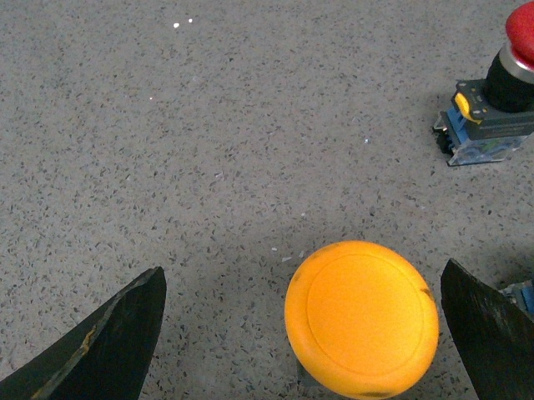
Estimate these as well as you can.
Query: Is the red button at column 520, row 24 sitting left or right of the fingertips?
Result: Right.
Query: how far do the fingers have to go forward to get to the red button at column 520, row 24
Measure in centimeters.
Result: About 7.6 cm.
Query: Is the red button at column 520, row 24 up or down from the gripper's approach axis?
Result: Up.
